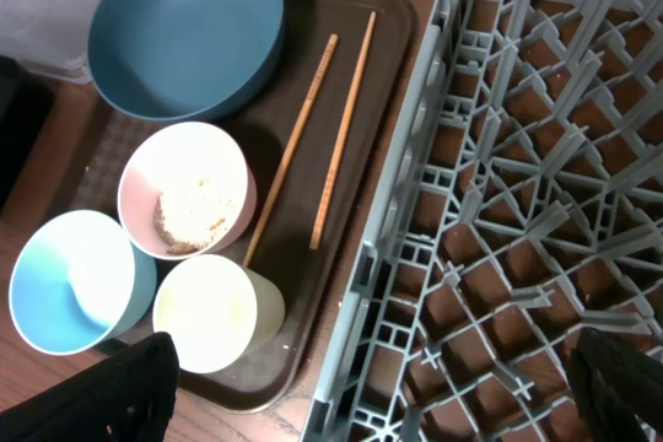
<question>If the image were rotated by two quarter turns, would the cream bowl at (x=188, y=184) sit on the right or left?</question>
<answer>Right.</answer>
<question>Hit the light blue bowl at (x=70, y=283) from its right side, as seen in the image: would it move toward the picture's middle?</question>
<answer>No.</answer>
